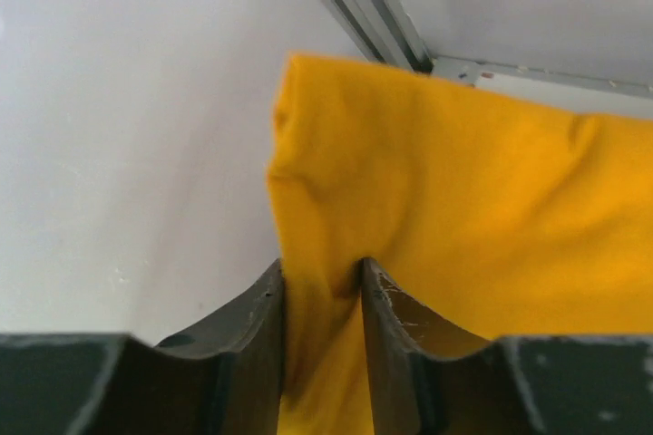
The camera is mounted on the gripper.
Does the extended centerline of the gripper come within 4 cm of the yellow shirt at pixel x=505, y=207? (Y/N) N
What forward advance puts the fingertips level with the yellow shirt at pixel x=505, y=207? Still 4.9 cm.
